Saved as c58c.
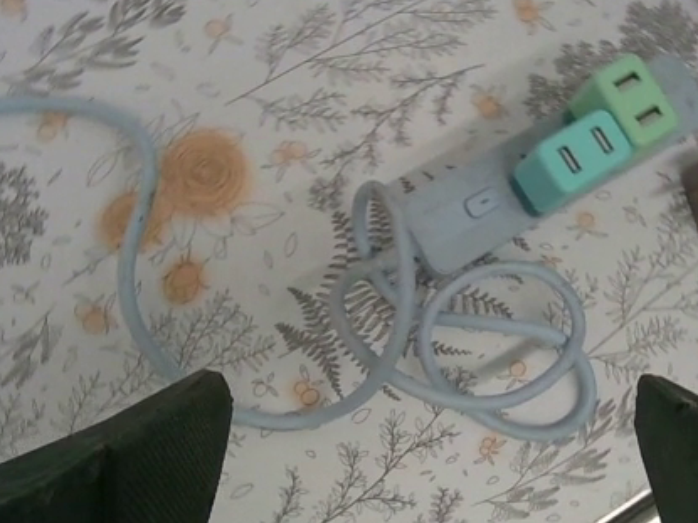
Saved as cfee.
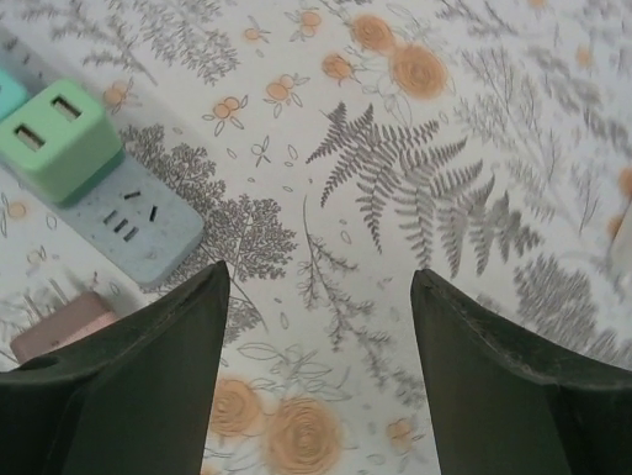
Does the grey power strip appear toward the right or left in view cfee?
left
